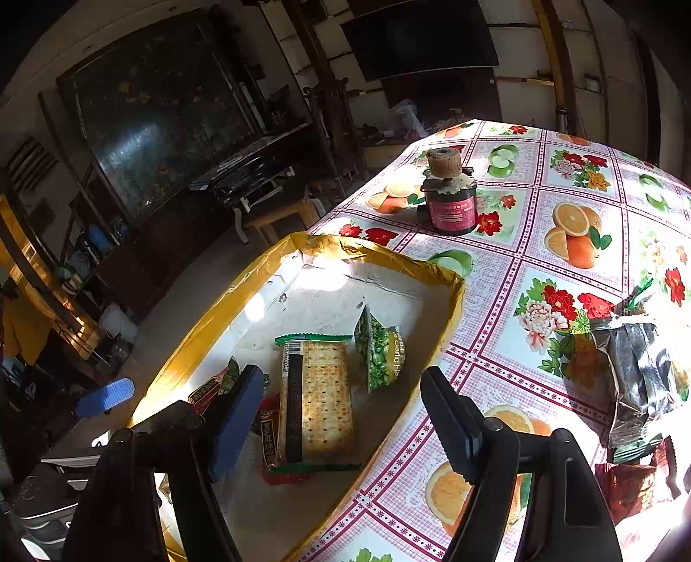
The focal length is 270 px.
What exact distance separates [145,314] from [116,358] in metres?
0.61

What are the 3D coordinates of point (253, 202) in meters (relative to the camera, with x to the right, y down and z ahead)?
(-0.645, -0.706, 1.790)

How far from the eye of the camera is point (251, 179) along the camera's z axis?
1.46m

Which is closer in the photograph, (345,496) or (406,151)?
(345,496)

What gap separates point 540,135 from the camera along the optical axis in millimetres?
276

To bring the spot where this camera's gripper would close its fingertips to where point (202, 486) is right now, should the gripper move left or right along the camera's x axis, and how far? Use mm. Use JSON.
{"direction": "left", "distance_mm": 37}

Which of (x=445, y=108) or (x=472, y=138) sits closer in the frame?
(x=472, y=138)

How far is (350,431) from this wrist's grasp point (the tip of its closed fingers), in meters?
0.05

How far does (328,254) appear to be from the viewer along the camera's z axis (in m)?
0.26

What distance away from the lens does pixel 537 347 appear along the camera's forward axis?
0.16 m

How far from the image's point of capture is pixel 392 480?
135 millimetres

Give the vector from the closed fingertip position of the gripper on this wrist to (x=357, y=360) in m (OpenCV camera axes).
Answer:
(0.012, 0.012, 0.074)

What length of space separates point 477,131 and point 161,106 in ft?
10.30

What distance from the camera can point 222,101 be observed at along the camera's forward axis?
2260 mm

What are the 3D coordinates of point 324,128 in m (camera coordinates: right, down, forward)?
(-0.088, -0.914, 1.214)

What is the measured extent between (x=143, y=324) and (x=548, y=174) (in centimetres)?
294.7

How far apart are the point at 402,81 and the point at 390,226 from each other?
240.0 centimetres

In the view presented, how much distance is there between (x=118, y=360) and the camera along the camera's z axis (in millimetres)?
1776

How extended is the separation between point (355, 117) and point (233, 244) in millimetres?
1862

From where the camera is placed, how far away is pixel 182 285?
2237 mm

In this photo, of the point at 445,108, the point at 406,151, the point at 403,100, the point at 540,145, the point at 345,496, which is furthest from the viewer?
the point at 403,100

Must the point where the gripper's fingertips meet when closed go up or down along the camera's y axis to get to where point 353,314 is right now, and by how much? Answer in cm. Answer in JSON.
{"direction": "up", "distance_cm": 2.2}

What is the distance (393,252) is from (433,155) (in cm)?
10.7

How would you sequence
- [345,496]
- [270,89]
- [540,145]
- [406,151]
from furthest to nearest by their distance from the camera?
[270,89], [406,151], [540,145], [345,496]

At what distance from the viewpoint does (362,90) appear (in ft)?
6.70

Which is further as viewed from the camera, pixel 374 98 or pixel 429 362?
pixel 374 98

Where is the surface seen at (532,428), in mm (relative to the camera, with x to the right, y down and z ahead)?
(123, 83, 122)
